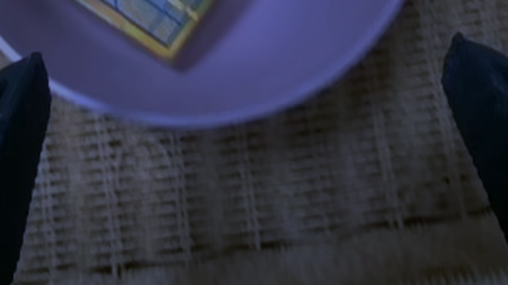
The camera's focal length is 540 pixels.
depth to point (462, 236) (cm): 22.9
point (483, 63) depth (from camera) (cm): 10.8
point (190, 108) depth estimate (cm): 17.0
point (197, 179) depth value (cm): 23.2
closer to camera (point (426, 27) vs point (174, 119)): point (174, 119)
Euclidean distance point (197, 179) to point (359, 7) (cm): 10.0
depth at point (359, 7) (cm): 17.9
